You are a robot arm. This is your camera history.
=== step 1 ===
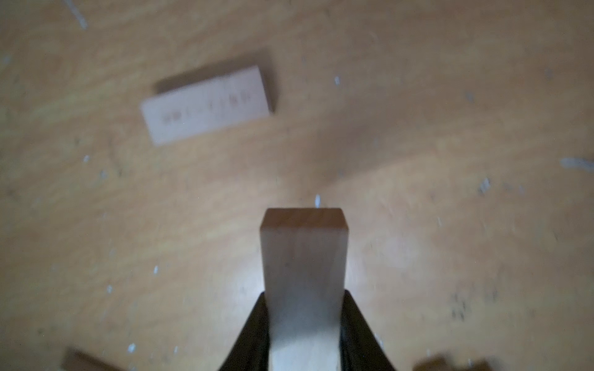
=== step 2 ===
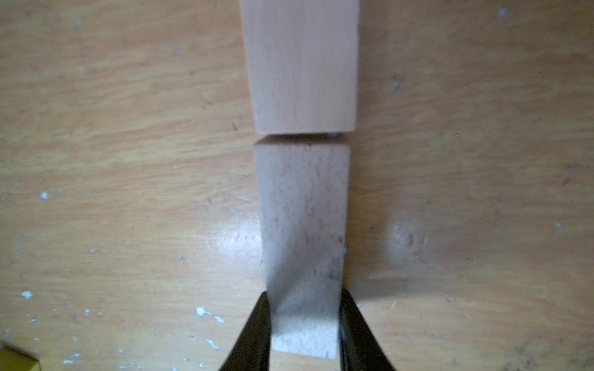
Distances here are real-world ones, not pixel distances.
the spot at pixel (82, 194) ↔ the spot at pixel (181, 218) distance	0.048 meters
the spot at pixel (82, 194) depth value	0.094 meters
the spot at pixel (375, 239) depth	0.080 meters
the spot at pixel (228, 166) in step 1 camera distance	0.139 meters
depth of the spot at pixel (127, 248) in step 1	0.158 meters
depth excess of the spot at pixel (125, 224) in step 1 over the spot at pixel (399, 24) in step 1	0.038 meters
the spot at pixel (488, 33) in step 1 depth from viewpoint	0.115 meters
